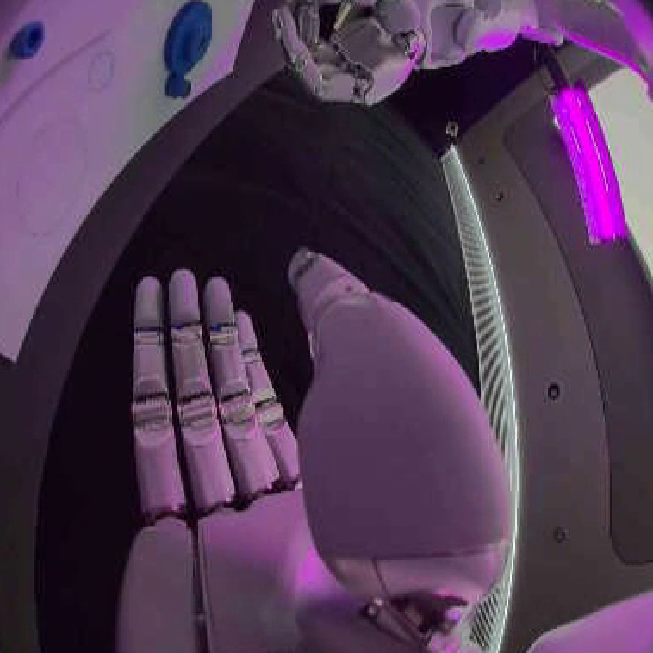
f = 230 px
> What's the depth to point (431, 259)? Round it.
Maybe 1.46 meters.
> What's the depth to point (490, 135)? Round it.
Maybe 1.86 meters.
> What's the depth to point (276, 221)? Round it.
Maybe 0.81 meters.
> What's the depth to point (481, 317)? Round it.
Maybe 1.64 meters.
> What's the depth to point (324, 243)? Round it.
Maybe 0.91 meters.
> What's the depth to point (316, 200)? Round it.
Maybe 0.96 meters.
